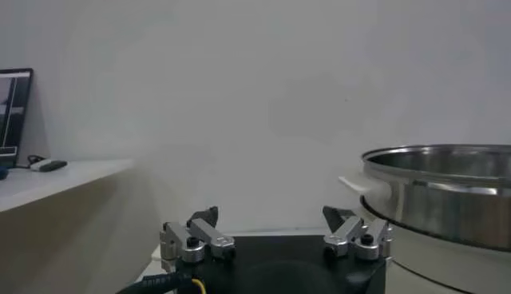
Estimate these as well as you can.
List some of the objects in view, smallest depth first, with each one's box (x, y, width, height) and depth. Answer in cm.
1. stainless steel pot: [362, 145, 149, 107], 27.1 cm
2. white electric cooker: [339, 173, 172, 121], 30.7 cm
3. black monitor: [0, 69, 34, 98], 61.9 cm

